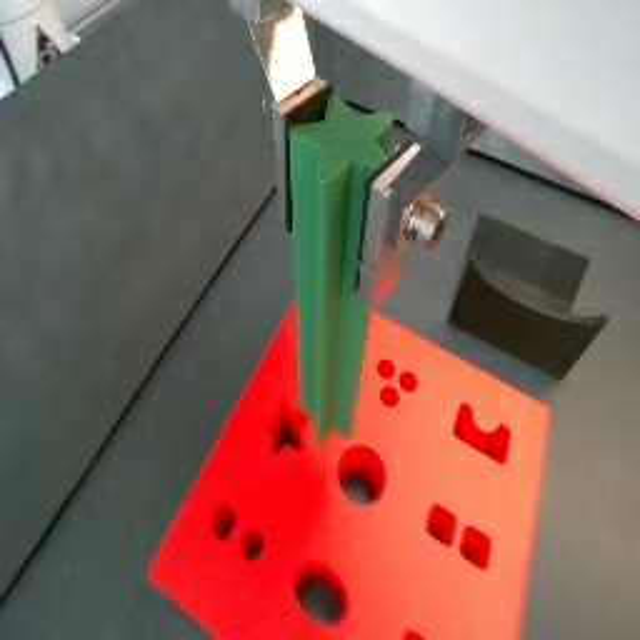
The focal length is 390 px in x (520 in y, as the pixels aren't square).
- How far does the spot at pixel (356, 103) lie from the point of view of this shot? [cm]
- About 59.7 centimetres from the camera.
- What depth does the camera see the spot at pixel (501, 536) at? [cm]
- About 27.5 centimetres.
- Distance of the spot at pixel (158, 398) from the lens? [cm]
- 37.9 centimetres.
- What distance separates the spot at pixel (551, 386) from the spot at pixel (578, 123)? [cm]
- Estimated: 38.5 centimetres.
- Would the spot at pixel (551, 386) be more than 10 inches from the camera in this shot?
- Yes
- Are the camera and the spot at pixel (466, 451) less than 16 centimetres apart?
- No
